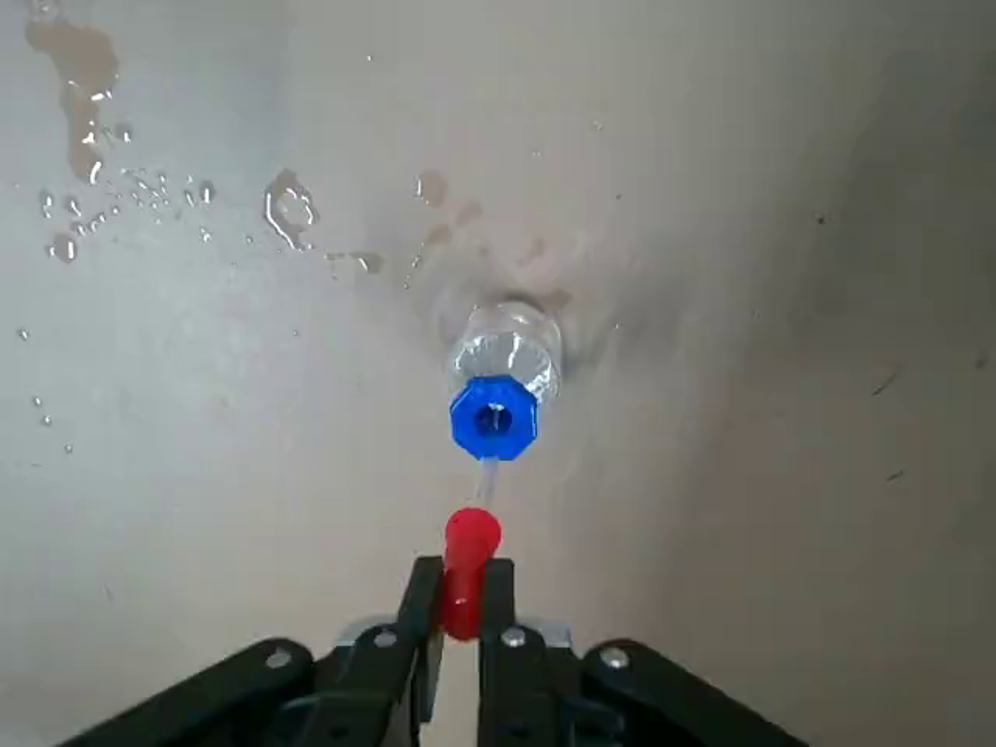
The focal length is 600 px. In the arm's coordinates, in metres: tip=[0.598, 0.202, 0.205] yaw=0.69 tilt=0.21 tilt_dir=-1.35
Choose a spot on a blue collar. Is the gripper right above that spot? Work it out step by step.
Blue collar: pixel (492, 417)
Spot straight below the gripper: (501, 442)
Gap right in the picture ~ -0.004 m
Gap up in the picture ~ 0.008 m
Picture right, in the arm's axes = (cos(yaw), sin(yaw)) = (cos(0.69), sin(0.69)) = (0.771, 0.637)
Picture up, in the arm's axes = (-sin(yaw), cos(yaw)) = (-0.637, 0.771)
Move = gap right * picture right + gap up * picture up = -0.004 * (0.771, 0.637) + 0.008 * (-0.637, 0.771) = (-0.008, 0.004) m
Goal = tip + move = (0.598, 0.202) + (-0.008, 0.004) = (0.590, 0.206) m
Length of the move = sqrt((-0.008)**2 + 0.004**2) = 0.009 m
Lined up (within 0.02 m)? 0.009 < 0.02, so yes
